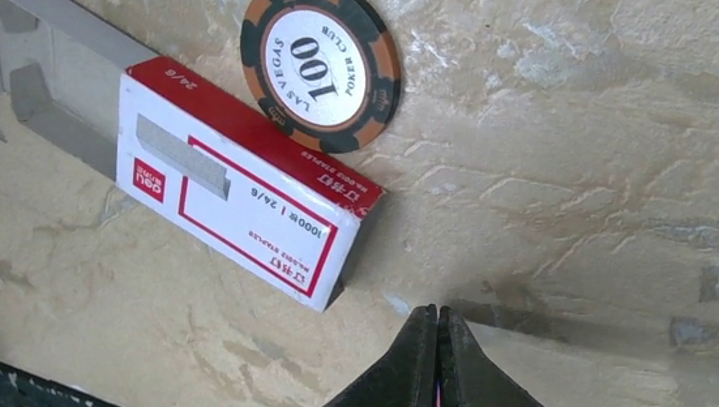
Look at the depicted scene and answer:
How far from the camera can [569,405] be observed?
0.148 meters

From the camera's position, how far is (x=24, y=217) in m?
0.229

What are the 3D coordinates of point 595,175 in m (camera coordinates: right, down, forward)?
(0.050, -0.006, 0.115)

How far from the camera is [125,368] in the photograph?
0.836 feet

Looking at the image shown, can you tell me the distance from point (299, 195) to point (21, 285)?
0.589 feet

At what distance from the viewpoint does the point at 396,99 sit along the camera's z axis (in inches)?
5.05

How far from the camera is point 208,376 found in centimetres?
22.8

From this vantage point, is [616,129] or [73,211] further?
[73,211]

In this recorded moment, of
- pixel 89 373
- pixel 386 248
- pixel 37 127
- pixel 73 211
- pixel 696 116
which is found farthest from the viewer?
pixel 89 373

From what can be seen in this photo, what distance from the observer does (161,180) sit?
0.157m

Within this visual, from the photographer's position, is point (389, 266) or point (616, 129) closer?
point (616, 129)

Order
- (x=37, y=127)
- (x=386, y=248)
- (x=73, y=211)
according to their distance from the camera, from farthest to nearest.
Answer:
1. (x=73, y=211)
2. (x=37, y=127)
3. (x=386, y=248)

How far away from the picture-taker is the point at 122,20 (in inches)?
6.24

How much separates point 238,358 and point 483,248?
0.376ft

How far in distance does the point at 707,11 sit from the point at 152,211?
0.164 m

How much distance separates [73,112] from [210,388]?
0.114 meters

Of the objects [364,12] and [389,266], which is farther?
[389,266]

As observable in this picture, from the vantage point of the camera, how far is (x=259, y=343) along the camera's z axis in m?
0.201

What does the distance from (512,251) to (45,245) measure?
18.5 centimetres

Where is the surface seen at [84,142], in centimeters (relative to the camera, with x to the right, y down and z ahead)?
(-8.1, -1.7, 18.4)

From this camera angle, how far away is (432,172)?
0.441ft

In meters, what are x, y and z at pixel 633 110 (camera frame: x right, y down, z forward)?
(0.053, -0.018, 0.105)

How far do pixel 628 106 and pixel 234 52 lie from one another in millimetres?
93
